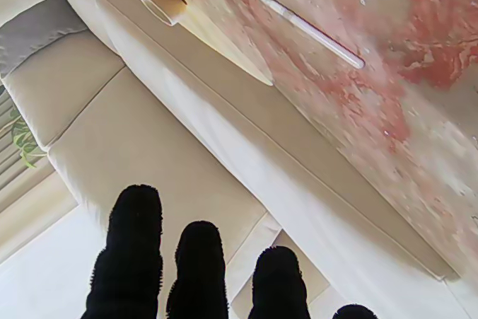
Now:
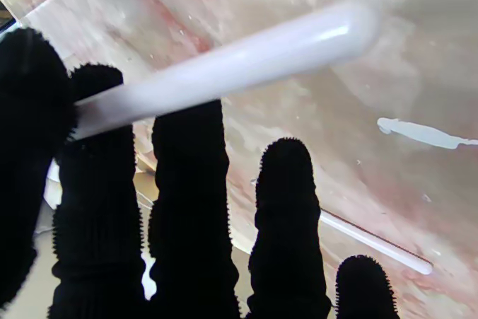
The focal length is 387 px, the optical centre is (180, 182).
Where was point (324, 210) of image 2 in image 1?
[304, 19]
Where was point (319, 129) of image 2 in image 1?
out of view
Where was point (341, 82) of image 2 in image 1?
out of view
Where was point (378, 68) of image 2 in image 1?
out of view
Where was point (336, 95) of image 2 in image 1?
out of view
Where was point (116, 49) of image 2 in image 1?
out of view
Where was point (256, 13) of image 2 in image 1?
out of view
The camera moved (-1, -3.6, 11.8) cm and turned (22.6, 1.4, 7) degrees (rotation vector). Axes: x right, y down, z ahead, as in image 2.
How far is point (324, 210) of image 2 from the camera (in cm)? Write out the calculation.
In image 1: (304, 19)
Lens distortion: small
With the camera's turn undone = (304, 19) rotated by (-22.6, -1.4, -7) degrees = (274, 169)
Parallax in x = 274 - 324 = -50 px
Pixels from centre = 274 - 180 = 94 px
Depth = (focal length × move right - pixels from centre × move ahead) / parallax = (387 × (-1) - 94 × 11.8) / (-50) = (-387 - 1109.2) / (-50) = -1496.2 / (-50) = 29.9 cm
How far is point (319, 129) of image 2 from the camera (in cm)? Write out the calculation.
In image 1: out of view, so can't triangulate
Estimated depth ≈ 22.0 cm
